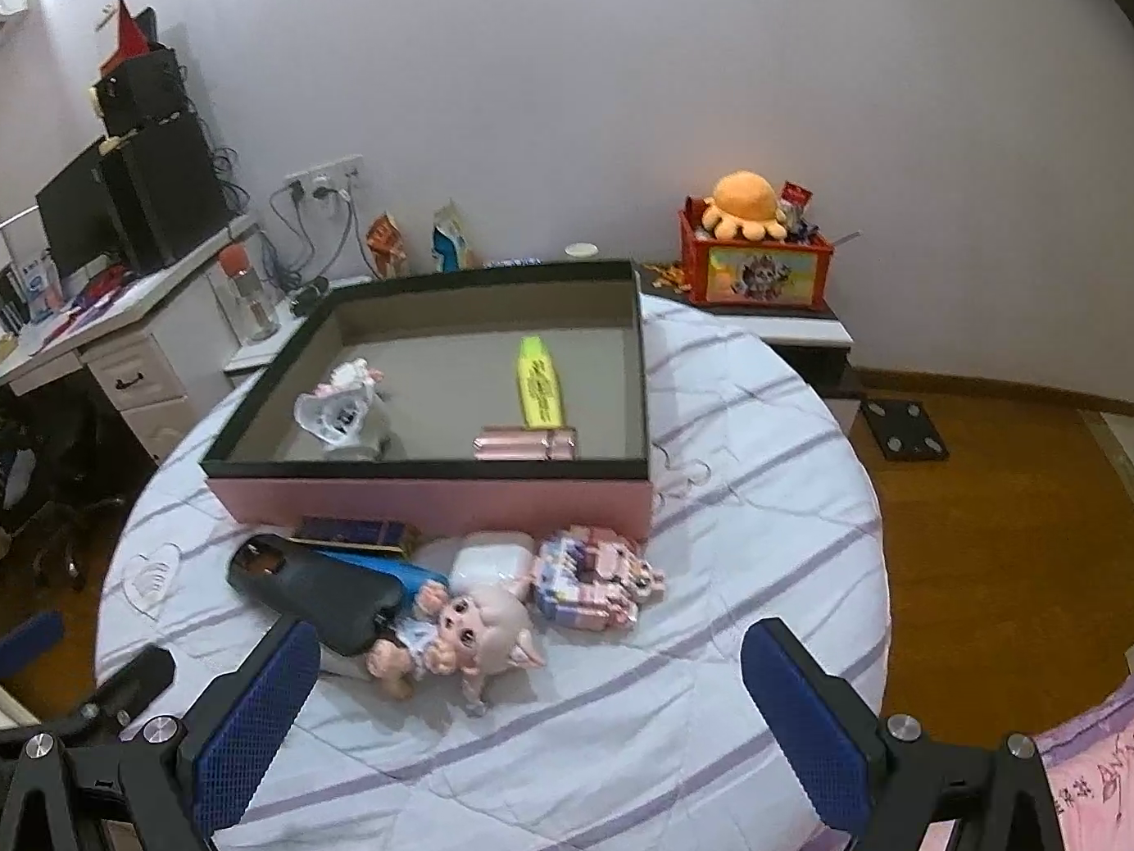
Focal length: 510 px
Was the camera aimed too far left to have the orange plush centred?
Yes.

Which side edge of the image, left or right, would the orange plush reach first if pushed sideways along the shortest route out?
Right.

